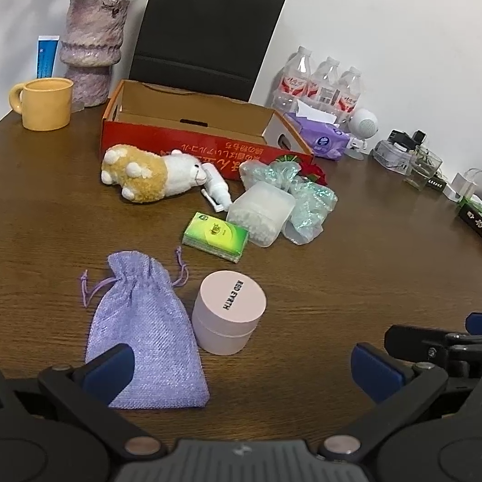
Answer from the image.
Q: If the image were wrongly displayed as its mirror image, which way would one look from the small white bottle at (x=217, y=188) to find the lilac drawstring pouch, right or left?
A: right
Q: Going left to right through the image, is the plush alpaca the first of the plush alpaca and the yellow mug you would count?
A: no
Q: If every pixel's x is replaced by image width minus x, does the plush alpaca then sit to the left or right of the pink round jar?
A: right
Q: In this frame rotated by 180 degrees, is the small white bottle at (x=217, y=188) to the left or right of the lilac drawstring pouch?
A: left
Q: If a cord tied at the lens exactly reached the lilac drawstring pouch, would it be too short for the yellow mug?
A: yes
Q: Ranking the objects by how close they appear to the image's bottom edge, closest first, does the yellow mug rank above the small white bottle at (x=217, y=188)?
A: no
